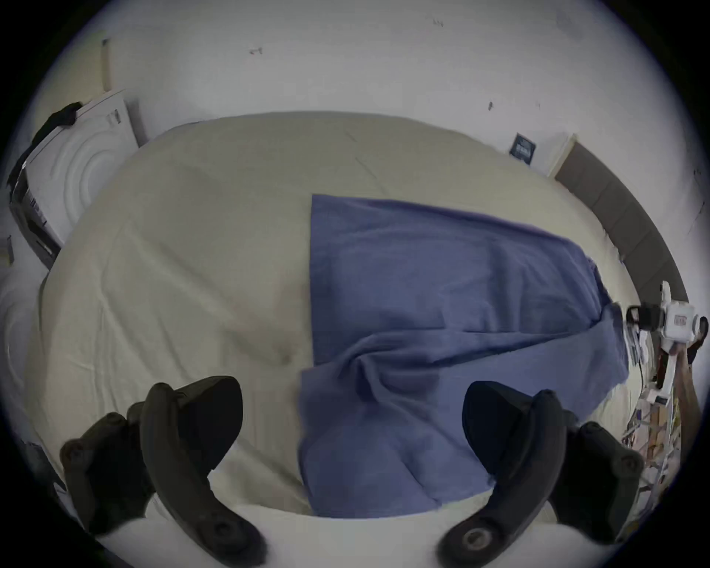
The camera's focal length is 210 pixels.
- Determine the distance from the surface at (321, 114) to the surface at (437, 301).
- Approximately 696 millimetres.
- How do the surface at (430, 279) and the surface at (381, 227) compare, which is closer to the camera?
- The surface at (430, 279) is nearer.
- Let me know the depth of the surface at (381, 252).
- 206 millimetres or so.
